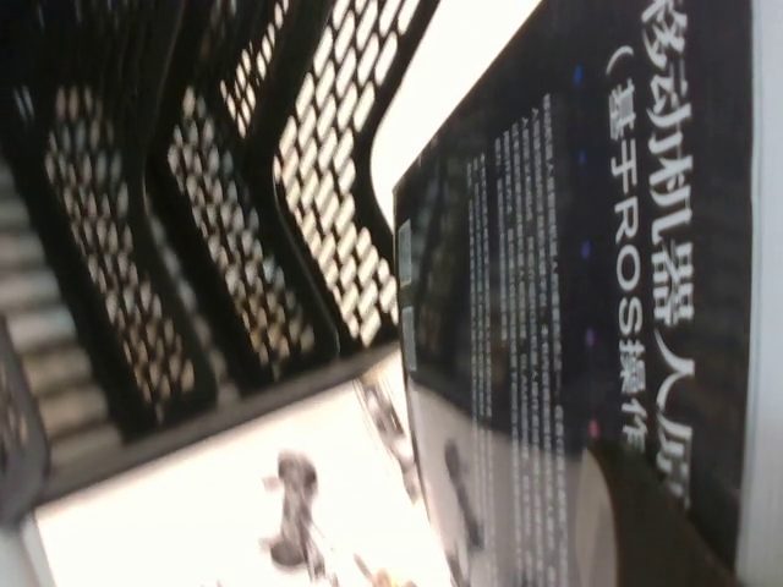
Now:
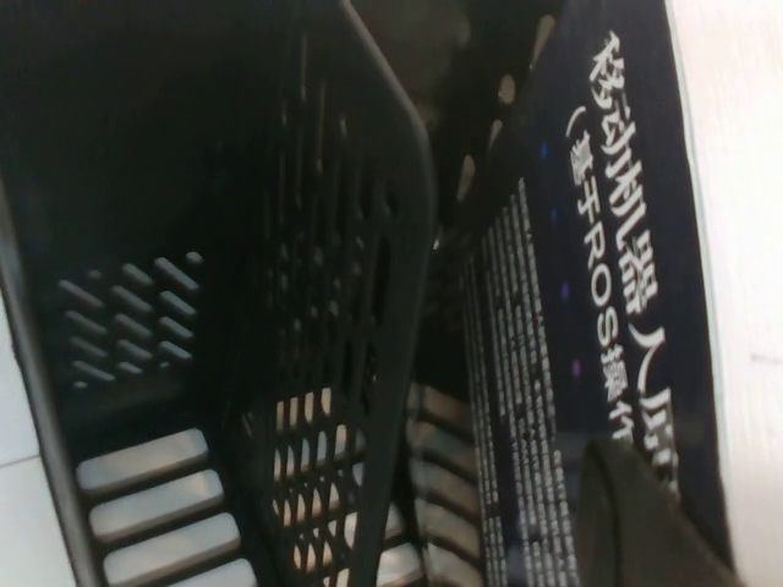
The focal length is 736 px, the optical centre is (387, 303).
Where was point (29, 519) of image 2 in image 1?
out of view
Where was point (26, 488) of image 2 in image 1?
out of view
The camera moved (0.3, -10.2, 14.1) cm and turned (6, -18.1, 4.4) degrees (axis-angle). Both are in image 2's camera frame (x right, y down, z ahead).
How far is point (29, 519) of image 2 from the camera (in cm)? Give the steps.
Match in image 1: out of view, so can't triangulate
Depth by eye ≈ 38.3 cm
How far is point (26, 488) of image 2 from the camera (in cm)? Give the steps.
Match in image 1: out of view, so can't triangulate
Depth by eye ≈ 39.1 cm
